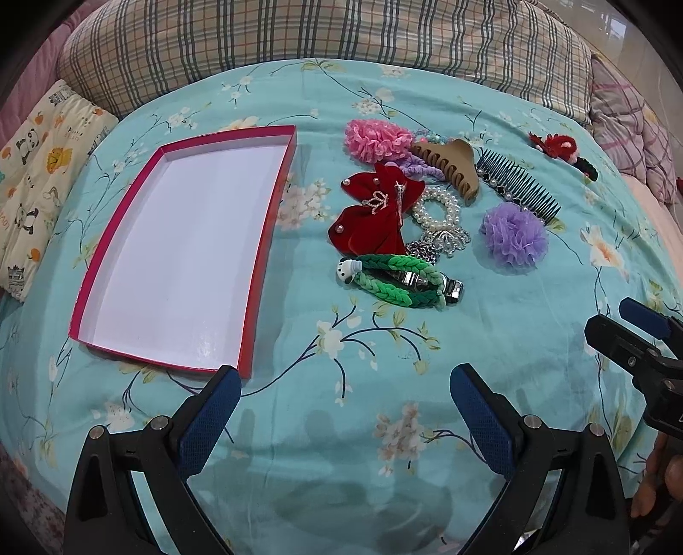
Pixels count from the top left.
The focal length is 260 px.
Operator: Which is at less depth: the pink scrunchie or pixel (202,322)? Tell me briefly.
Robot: pixel (202,322)
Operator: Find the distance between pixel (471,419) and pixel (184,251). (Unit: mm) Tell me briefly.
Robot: Looks like 246 millimetres.
